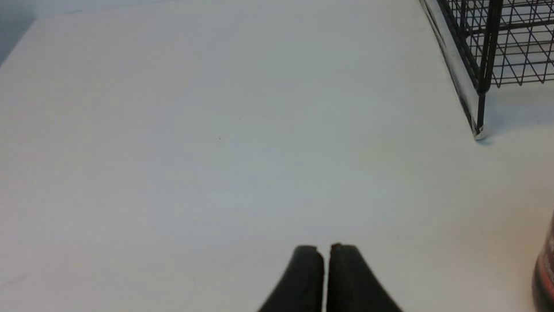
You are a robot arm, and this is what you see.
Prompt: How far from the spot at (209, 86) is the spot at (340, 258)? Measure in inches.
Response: ~13.2 inches.

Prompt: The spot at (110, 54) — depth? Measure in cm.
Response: ~49.2 centimeters.

